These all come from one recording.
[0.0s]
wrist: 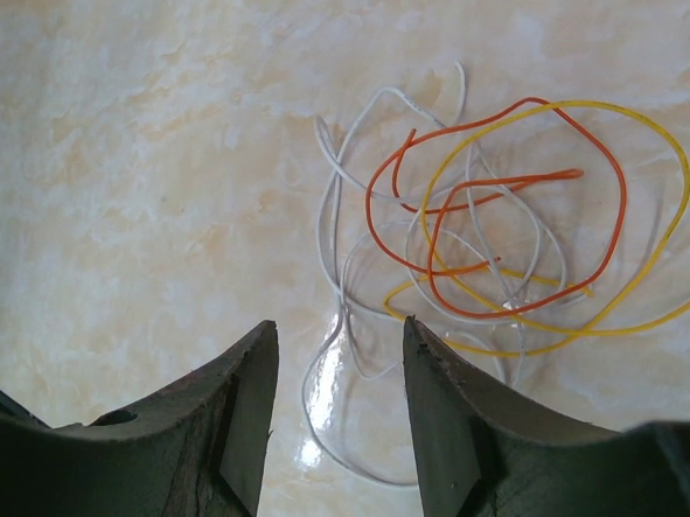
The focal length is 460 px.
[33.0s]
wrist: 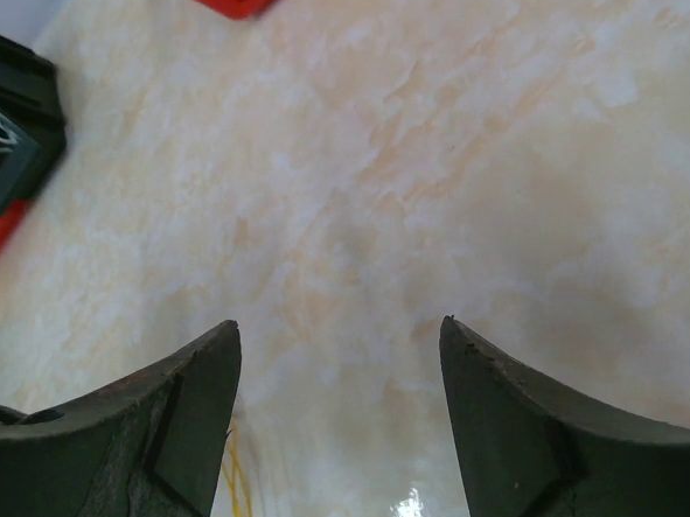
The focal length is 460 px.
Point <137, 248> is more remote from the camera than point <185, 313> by 5.2 cm.
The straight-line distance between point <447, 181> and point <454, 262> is 3.9 cm.
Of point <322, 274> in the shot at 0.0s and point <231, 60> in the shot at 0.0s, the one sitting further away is point <231, 60> in the shot at 0.0s.
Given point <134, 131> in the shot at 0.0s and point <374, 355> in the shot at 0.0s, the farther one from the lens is point <134, 131> in the shot at 0.0s.
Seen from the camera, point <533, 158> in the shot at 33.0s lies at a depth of 19.6 cm.
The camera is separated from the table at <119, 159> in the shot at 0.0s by 36.3 cm.
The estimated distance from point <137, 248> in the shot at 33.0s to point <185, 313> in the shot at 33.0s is 9.0 cm.
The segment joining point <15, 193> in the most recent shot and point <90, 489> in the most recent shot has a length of 55.4 cm.
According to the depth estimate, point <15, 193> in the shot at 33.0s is 49.9 cm from the camera.
